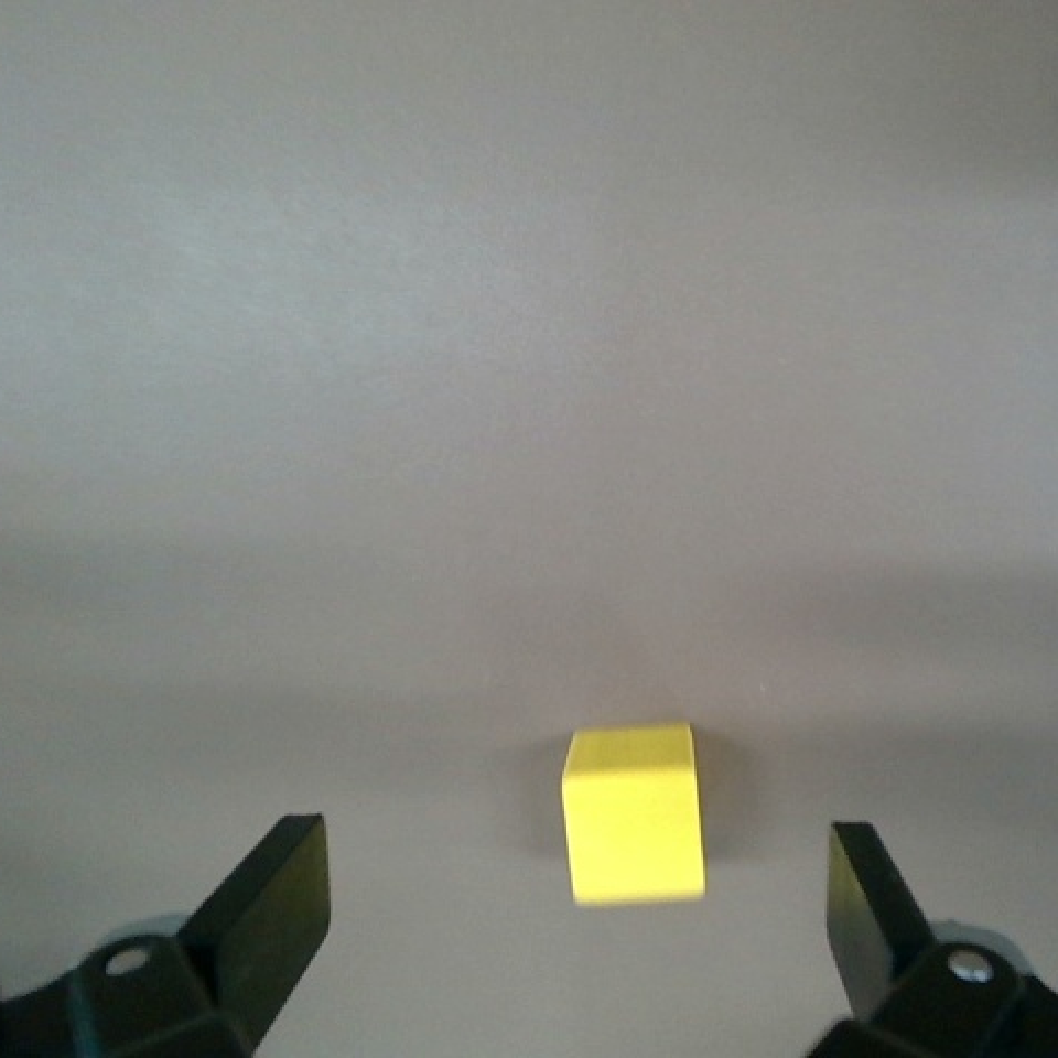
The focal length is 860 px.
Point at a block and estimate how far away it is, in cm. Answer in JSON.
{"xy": [633, 814], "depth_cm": 30.4}
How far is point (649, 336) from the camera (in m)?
0.34
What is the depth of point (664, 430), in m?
0.34
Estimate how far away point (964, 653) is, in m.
0.35
